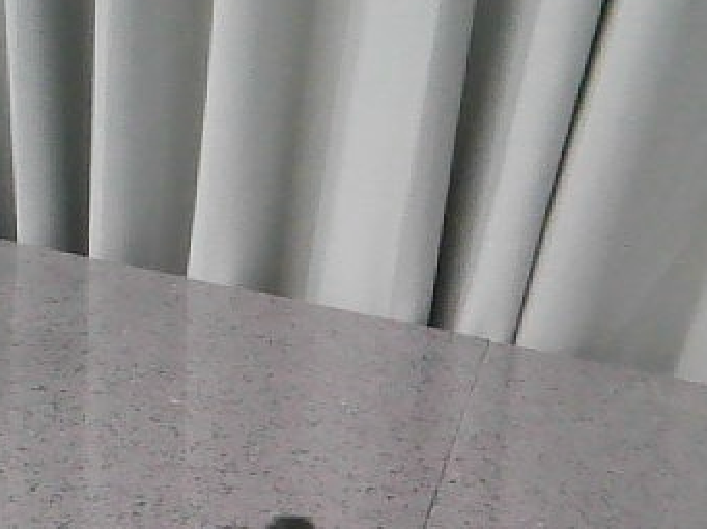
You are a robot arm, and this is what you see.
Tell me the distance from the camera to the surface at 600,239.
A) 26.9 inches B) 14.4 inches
A
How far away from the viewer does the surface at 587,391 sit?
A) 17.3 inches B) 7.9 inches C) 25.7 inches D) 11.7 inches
C
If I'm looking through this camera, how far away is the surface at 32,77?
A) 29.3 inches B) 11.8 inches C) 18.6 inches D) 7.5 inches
A
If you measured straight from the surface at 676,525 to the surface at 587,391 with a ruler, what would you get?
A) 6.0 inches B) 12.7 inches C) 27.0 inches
A
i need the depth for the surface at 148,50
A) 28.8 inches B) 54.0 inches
A
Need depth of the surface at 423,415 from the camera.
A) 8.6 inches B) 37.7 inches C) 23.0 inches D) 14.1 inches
C
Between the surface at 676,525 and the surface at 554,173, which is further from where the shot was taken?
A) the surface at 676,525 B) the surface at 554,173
B
